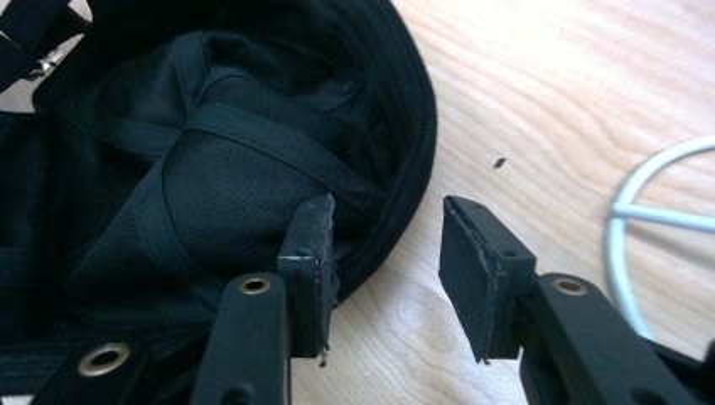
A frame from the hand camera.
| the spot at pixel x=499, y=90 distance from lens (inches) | 7 |
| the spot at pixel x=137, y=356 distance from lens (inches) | 2 |
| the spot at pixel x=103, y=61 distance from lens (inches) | 7 |
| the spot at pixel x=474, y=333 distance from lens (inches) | 3 |
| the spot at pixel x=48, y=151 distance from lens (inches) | 6 |
